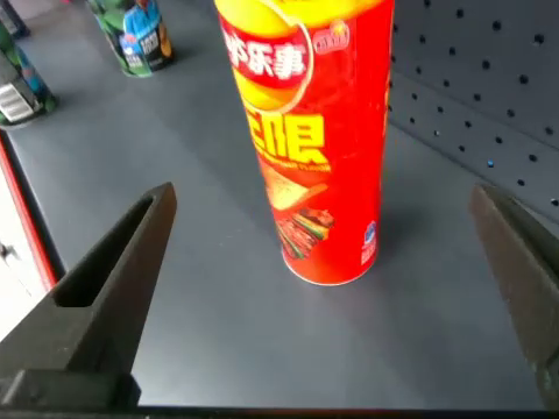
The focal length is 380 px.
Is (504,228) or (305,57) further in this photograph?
(305,57)

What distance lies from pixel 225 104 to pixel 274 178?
243mm

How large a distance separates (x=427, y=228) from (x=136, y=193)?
0.24 meters

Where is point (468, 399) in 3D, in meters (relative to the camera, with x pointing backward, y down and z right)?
(-0.206, 0.105, 0.104)

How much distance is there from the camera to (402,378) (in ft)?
0.71

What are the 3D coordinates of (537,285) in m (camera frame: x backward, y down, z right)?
(-0.086, 0.018, 0.059)

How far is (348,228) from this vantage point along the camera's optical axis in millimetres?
211

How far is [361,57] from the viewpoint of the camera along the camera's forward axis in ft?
0.44

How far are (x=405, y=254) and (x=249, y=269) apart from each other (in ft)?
0.36

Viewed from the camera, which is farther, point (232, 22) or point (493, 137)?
point (493, 137)

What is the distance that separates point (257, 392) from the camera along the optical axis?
222 millimetres

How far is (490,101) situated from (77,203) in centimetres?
34.0

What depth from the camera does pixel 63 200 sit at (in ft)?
1.13

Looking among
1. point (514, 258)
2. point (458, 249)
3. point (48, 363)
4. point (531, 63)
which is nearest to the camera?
point (48, 363)

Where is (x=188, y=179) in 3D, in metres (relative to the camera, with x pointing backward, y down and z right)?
(-0.343, -0.026, -0.080)

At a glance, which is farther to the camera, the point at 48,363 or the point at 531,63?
the point at 531,63

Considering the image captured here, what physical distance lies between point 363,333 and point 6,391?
204 mm

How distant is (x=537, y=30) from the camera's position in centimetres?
20.7

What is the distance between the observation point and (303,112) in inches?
5.87

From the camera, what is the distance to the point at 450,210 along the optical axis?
285 millimetres

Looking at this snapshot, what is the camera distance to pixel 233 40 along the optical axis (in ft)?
0.46

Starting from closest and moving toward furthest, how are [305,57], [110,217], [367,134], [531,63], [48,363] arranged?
1. [48,363]
2. [305,57]
3. [367,134]
4. [531,63]
5. [110,217]

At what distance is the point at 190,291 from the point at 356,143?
16.6 centimetres
